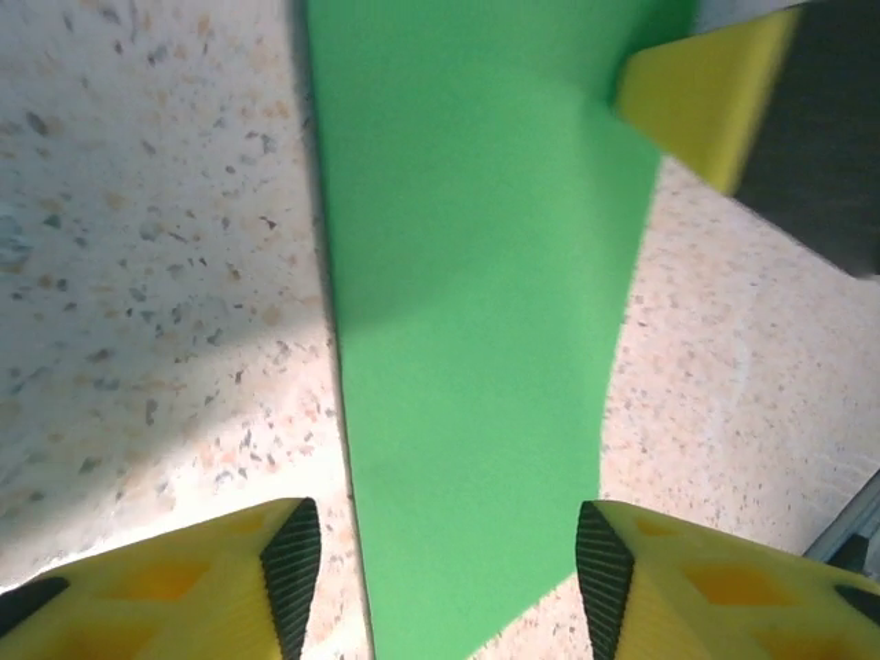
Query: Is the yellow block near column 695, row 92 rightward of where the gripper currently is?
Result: yes
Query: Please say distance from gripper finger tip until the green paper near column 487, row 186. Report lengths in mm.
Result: ~85 mm
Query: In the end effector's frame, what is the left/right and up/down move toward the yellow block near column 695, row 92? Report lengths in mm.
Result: right by 53 mm and up by 66 mm
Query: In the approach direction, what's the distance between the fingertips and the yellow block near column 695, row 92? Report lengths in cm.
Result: ~6.0 cm
